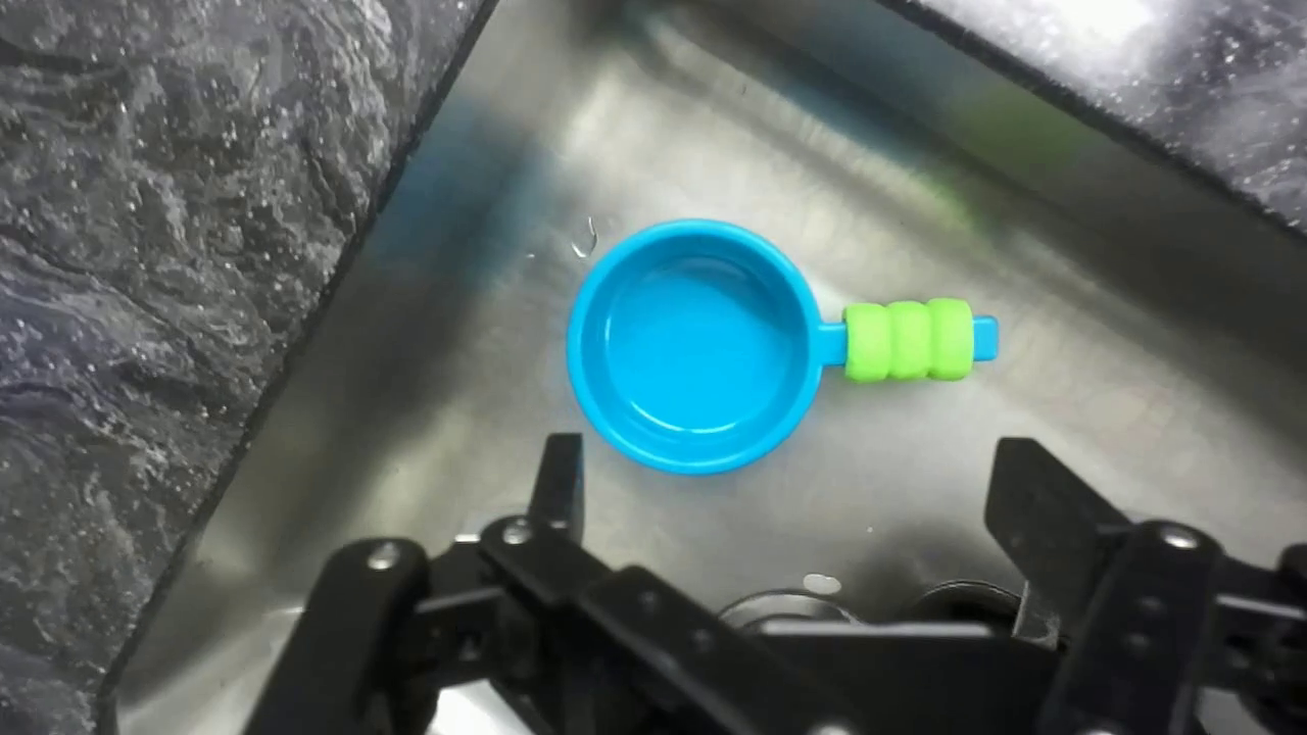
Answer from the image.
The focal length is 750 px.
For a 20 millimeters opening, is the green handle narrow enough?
no

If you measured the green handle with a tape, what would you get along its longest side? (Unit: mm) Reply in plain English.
I make the green handle about 52 millimeters.

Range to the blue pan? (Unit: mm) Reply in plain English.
378 millimeters, roughly.

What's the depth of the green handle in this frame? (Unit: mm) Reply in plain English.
Roughly 320 millimeters from the viewpoint.

